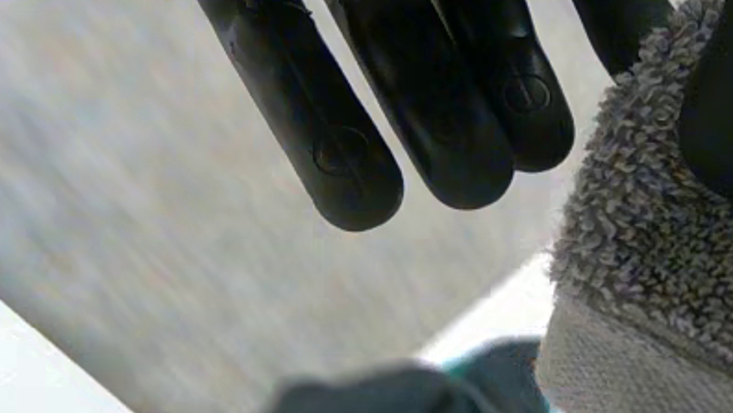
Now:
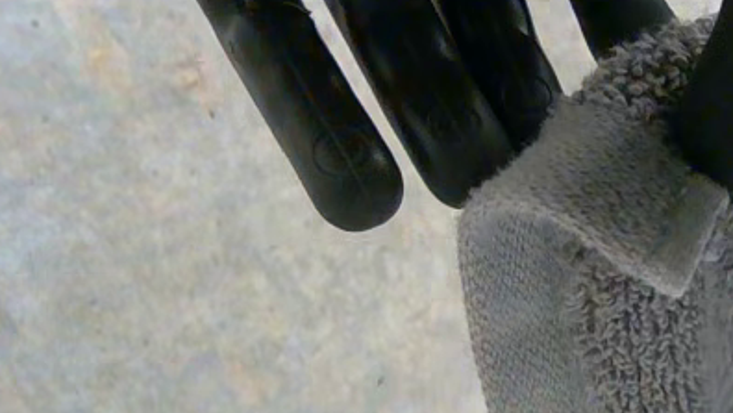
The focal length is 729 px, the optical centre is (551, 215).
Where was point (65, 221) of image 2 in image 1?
[141, 117]
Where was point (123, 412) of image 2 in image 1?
[247, 272]
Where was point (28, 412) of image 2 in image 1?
[171, 288]
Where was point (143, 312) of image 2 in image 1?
[235, 182]
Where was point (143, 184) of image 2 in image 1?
[196, 67]
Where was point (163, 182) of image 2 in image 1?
[213, 61]
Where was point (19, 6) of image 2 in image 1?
out of view
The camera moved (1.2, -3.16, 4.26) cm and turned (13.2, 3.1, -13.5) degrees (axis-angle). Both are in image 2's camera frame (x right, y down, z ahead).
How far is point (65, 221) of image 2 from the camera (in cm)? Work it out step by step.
Match in image 1: (141, 117)
Lens distortion: small
With the camera's turn undone = (141, 117) rotated by (-13.2, -3.1, 13.5) degrees = (112, 185)
Disparity in x = 112 - 65 = 47 px
Pixels from centre = 112 - 551 = -439 px
Depth = (focal length × move right - pixels from centre × move ahead) / disparity = (729 × 1.2 - (-439) × 4.26) / 47 = (874.8 - (-1870.14)) / 47 = 2744.94 / 47 = 58.4 cm
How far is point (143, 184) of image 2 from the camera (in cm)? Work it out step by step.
Match in image 1: (196, 67)
Lens distortion: small
With the camera's turn undone = (196, 67) rotated by (-13.2, -3.1, 13.5) degrees = (184, 151)
Disparity in x = 184 - 143 = 41 px
Pixels from centre = 184 - 551 = -367 px
Depth = (focal length × move right - pixels from centre × move ahead) / disparity = (729 × 1.2 - (-367) × 4.26) / 41 = (874.8 - (-1563.42)) / 41 = 2438.22 / 41 = 59.5 cm
